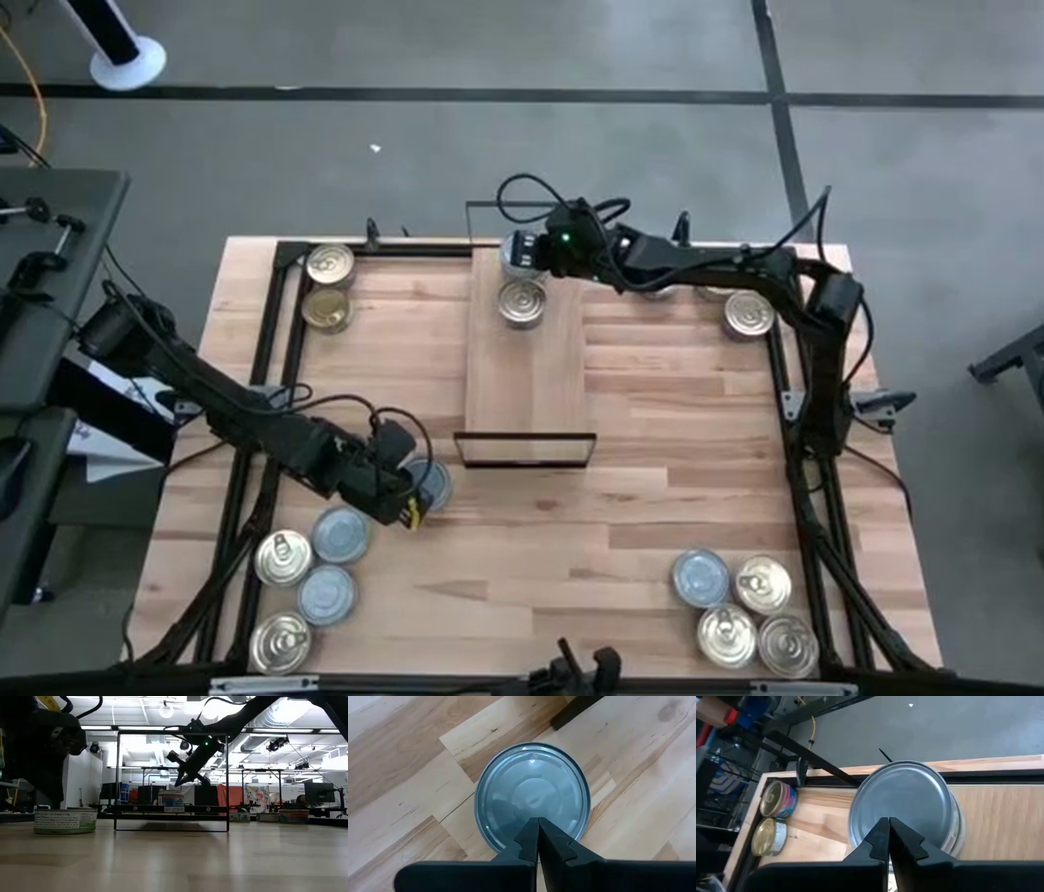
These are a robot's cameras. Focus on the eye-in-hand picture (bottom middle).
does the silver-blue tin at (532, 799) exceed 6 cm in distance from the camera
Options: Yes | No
Yes
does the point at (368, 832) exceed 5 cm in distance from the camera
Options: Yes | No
Yes
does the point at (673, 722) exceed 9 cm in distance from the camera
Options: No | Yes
Yes
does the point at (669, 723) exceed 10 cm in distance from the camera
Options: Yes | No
Yes
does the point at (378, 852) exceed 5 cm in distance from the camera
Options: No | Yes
Yes
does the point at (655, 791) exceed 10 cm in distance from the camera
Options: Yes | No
Yes
